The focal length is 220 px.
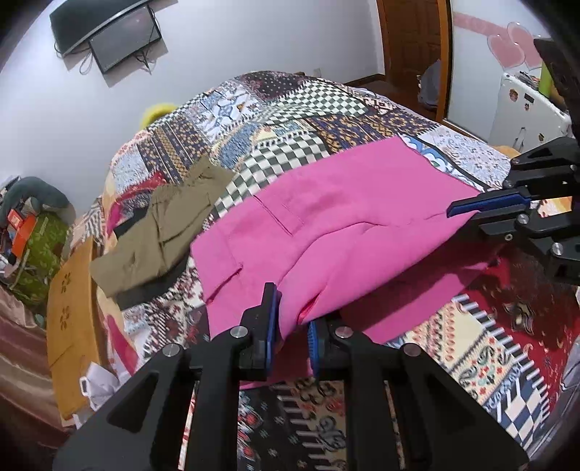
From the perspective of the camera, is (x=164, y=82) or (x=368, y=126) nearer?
(x=368, y=126)

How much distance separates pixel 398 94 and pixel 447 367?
7.202 ft

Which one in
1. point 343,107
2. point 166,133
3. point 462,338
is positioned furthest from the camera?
point 166,133

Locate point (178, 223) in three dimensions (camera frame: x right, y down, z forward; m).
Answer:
(-0.191, -0.017, 0.346)

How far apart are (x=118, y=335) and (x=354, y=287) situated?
1.256 feet

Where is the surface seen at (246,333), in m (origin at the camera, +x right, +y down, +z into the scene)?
(-0.016, 0.036, 0.074)

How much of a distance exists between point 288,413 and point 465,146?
0.457 m

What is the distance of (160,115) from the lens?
1.085m

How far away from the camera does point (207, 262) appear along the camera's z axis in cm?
21.1

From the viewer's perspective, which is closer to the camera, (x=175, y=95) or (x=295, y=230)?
(x=295, y=230)

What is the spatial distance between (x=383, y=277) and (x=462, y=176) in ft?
1.043

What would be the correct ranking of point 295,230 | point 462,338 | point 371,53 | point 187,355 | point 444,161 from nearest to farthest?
1. point 187,355
2. point 462,338
3. point 295,230
4. point 444,161
5. point 371,53

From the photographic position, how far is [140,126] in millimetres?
1041

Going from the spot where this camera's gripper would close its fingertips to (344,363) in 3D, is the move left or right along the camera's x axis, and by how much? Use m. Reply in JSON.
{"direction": "right", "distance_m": 0.018}

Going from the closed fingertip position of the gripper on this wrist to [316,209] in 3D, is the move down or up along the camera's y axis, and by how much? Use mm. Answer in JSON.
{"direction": "up", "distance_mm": 55}

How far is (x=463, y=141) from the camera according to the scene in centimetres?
29.7

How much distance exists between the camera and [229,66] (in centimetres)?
112.7

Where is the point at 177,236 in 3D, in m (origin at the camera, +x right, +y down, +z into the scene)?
(-0.189, 0.005, 0.335)

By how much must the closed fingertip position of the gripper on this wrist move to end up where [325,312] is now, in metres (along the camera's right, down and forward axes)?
(0.014, -0.002, -0.043)

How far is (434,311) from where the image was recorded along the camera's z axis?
119mm

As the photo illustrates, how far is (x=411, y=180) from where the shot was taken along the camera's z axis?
20.9 centimetres

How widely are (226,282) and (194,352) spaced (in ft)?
0.393

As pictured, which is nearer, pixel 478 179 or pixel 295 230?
pixel 295 230

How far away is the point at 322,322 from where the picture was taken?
0.273 feet

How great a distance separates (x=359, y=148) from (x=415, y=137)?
0.158 metres

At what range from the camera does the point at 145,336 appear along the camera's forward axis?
260 mm

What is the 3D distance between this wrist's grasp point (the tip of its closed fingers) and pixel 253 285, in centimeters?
4.9
